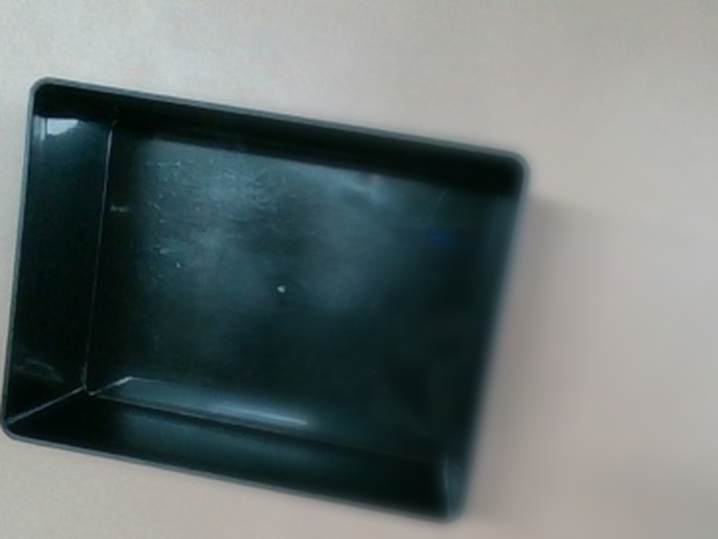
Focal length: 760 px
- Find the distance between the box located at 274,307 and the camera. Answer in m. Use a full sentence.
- The box located at 274,307 has a depth from the camera of 0.589m.
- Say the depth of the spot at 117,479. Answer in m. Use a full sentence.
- Measured from the camera, the spot at 117,479 is 0.614m away.
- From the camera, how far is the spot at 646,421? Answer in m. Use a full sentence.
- The distance between the camera and the spot at 646,421 comes out to 0.556m.
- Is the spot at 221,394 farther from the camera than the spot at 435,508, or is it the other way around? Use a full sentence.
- Between the spot at 221,394 and the spot at 435,508, the object deeper in the scene is the spot at 221,394.
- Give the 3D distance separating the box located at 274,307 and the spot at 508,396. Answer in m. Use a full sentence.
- The spot at 508,396 lies at a distance from the box located at 274,307 of about 0.191m.
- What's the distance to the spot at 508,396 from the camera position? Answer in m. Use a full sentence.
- Looking through the camera, the spot at 508,396 is about 0.570m away.
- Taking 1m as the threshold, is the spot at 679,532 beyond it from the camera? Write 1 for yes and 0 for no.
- 0
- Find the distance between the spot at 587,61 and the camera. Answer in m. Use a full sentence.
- The depth of the spot at 587,61 is 0.554m.
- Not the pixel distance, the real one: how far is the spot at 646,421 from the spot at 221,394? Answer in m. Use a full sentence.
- The distance separating the spot at 646,421 and the spot at 221,394 is roughly 0.327m.
